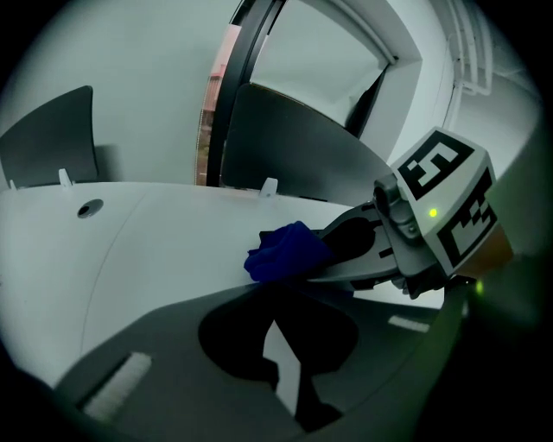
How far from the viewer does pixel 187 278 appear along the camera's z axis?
0.474 ft

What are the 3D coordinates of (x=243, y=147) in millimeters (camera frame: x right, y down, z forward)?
(-72, -165, 269)

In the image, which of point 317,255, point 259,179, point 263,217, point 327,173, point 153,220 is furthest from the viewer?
point 327,173

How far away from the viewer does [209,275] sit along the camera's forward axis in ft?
0.524

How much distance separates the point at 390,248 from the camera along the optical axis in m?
0.088

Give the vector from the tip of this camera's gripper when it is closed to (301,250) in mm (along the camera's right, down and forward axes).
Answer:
(18, -23, 15)

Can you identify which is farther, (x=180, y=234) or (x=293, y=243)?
(x=180, y=234)

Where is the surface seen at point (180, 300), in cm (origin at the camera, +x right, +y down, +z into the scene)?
(-11.3, 9.7, 12.1)

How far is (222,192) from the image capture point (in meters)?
0.324

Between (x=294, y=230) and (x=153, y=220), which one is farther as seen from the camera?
(x=153, y=220)

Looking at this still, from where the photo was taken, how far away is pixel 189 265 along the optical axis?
6.27 inches

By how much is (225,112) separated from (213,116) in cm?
4.3

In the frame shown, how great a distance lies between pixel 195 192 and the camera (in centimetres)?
28.8

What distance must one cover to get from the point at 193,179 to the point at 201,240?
360 millimetres

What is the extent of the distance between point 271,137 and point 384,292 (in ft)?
1.463

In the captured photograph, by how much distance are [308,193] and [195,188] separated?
34.7 centimetres

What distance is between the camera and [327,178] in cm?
41.3

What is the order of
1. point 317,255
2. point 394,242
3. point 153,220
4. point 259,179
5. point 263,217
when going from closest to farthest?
point 394,242
point 317,255
point 153,220
point 263,217
point 259,179

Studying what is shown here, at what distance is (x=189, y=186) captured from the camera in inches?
11.82

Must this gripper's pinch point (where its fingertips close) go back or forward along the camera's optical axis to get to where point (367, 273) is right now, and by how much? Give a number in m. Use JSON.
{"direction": "back", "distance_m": 0.020}

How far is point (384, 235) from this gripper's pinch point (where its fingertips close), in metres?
0.102

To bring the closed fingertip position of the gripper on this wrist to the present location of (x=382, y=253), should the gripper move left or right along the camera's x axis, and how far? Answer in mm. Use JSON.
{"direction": "right", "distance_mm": 84}

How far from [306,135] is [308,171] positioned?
0.104 m

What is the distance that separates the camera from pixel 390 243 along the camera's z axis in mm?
91

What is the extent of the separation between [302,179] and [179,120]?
0.439 meters

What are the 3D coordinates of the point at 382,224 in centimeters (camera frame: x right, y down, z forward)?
(11.0, 0.4, 11.3)

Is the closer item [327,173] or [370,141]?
[327,173]
